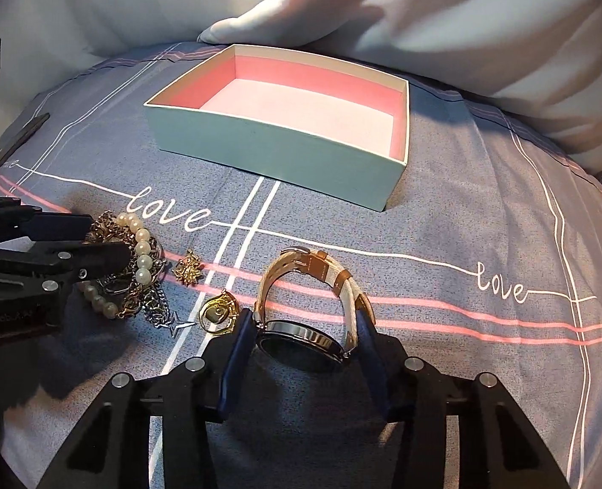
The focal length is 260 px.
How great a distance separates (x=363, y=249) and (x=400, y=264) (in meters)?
0.025

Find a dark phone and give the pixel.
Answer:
[18, 142]

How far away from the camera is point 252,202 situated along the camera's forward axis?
0.177 meters

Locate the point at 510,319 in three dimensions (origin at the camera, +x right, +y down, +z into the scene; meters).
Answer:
(0.149, 0.053, 0.137)

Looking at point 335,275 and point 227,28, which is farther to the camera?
point 227,28

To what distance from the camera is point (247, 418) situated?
0.102 metres

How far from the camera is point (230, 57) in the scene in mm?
235

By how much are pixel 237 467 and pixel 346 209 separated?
16.9 centimetres

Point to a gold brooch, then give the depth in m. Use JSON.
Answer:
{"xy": [187, 267], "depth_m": 0.145}

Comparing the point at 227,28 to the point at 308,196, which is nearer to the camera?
the point at 308,196

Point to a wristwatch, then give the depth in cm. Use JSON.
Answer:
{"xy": [303, 342], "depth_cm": 10.0}

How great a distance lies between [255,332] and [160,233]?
0.320 ft

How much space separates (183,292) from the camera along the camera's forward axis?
0.138 metres

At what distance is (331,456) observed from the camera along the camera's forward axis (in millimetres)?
93

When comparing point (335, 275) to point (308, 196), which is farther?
point (308, 196)

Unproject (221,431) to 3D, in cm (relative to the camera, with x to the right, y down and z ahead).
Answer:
(-3.7, 8.8, 9.6)

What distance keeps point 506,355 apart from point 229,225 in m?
0.206

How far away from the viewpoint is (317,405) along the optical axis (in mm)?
109

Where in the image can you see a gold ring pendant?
[215,312]

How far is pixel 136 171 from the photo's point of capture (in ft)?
0.584

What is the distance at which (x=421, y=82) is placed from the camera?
0.303 metres
